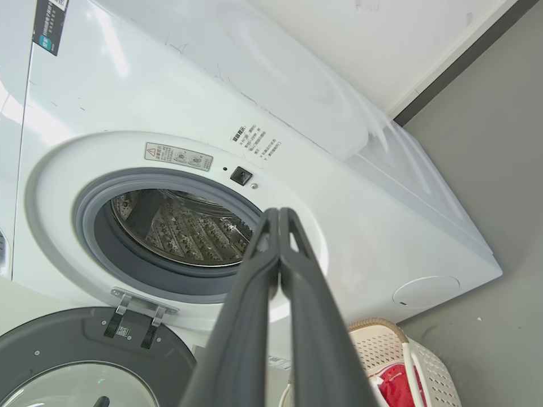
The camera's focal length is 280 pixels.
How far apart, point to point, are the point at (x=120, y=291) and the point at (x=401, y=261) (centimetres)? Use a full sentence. The real-world distance between the point at (x=120, y=291) and the point at (x=401, y=261) is approximately 54.4 centimeters.
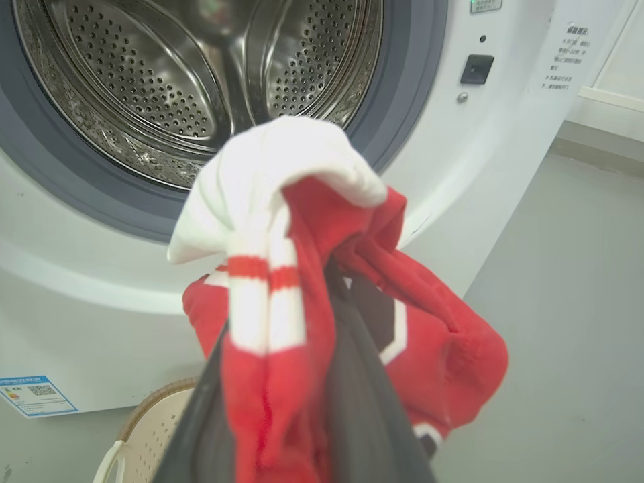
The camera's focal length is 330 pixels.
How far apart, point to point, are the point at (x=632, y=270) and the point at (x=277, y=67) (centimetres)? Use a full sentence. The real-world distance between the point at (x=632, y=270) and the point at (x=277, y=67) is approximately 98.1 centimeters.
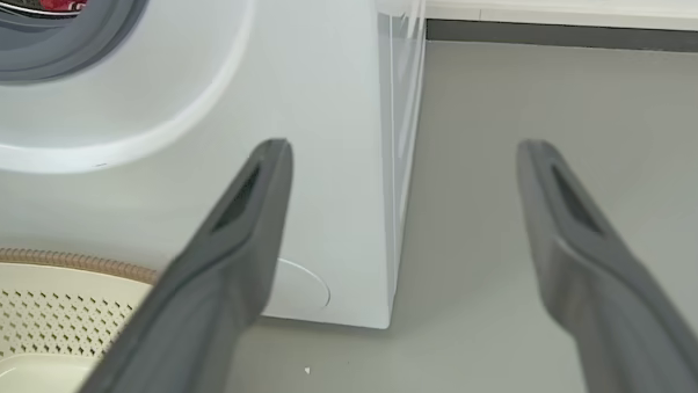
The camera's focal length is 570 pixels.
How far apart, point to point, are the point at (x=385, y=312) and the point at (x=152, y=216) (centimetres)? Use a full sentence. The real-world distance between the point at (x=385, y=312) and the point at (x=152, y=216) is approximately 23.8 centimeters.
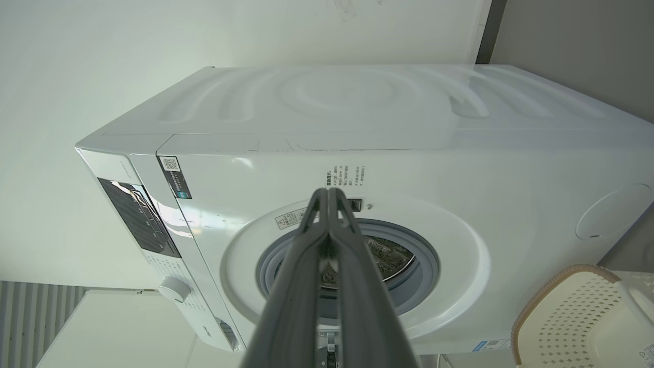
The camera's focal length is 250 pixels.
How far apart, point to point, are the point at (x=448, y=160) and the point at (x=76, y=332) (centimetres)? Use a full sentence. The real-world distance between the point at (x=448, y=160) and the point at (x=76, y=332) is approximately 202.4 centimeters.
